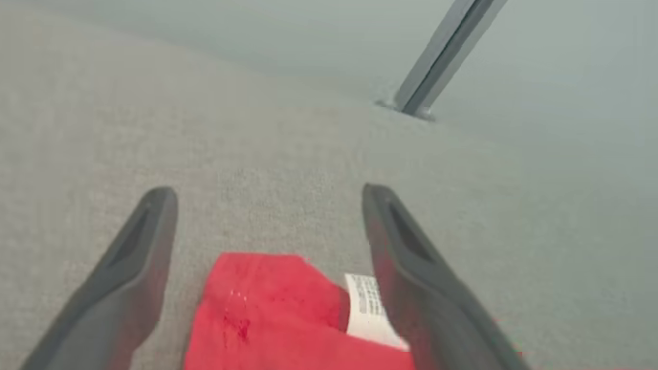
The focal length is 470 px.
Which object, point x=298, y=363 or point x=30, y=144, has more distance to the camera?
point x=30, y=144
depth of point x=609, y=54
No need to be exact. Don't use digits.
seventy-six centimetres
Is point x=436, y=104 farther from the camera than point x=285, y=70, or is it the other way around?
point x=436, y=104
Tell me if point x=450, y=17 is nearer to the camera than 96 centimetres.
yes
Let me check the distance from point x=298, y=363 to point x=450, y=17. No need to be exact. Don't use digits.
sixty-one centimetres
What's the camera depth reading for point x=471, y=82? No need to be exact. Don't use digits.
seventy-five centimetres
